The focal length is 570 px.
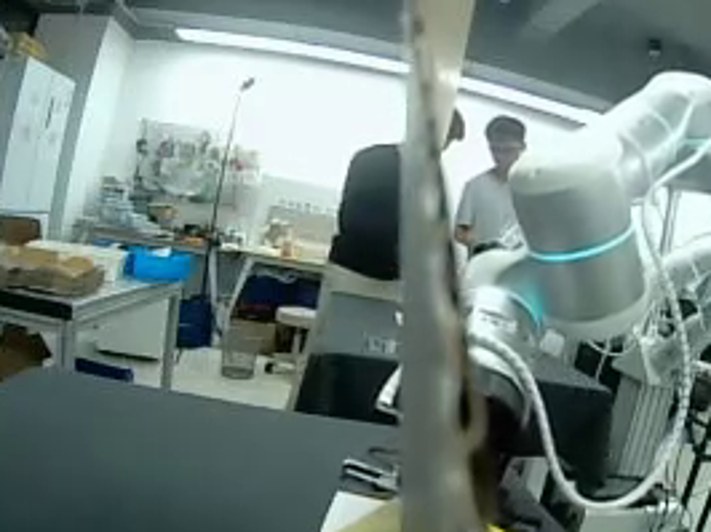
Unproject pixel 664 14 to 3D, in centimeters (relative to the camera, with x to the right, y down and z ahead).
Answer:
(241.3, -209.9, 373.1)

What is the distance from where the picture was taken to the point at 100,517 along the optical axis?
40.7 cm

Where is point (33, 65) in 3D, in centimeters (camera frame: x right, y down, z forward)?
(-223.7, -139.8, 324.5)

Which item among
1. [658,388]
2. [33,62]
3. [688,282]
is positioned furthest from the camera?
[33,62]

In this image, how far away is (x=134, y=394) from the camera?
0.726m

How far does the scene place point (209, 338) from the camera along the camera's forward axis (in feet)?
14.025

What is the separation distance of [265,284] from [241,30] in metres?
2.113

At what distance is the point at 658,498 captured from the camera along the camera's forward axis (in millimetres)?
1588

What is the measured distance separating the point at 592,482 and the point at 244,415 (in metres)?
0.955

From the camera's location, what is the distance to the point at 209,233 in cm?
434.5

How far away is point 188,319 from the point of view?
4.146 metres

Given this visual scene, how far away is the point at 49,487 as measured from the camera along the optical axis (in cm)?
43.1

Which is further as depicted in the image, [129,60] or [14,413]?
[129,60]

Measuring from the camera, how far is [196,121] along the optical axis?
477.3 centimetres

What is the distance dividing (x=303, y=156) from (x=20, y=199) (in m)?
2.429

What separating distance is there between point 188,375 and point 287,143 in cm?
227.8

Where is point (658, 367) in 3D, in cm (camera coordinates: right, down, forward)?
(105.9, 34.8, 174.7)

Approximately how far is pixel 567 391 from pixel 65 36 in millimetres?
4584

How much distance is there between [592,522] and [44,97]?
13.631 feet

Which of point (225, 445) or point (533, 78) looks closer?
point (225, 445)

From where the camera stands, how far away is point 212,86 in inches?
188.09

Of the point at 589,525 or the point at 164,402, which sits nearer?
the point at 164,402

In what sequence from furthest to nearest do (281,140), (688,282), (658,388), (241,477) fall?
(281,140) → (658,388) → (688,282) → (241,477)
